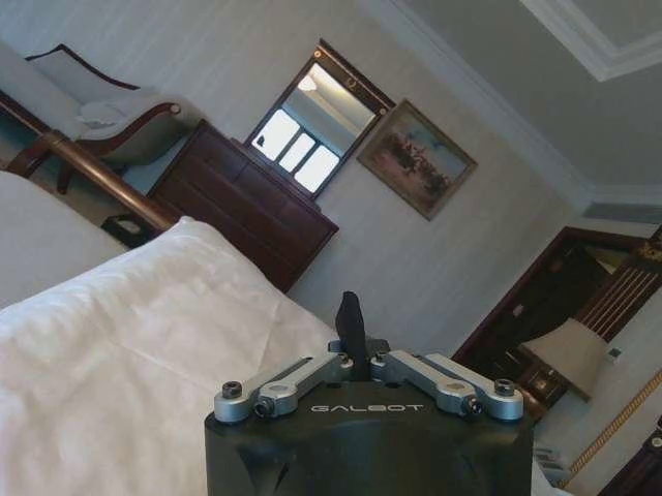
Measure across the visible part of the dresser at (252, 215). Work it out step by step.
True size: about 113.1 cm
Opposite edges: (175, 159), (313, 260)
Size in pixels = sqrt((313 - 175)^2 + (260 - 159)^2) = 171 px
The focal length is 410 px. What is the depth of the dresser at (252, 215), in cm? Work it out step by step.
Distance = focal length * true size / size in pixels = 410 * 113.1 / 171 = 271.2 cm
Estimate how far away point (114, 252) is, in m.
1.146
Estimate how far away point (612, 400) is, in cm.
212.4
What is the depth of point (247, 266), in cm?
122.8
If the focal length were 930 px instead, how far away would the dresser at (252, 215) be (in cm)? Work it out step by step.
Distance = focal length * true size / size in pixels = 930 * 113.1 / 171 = 615.1 cm
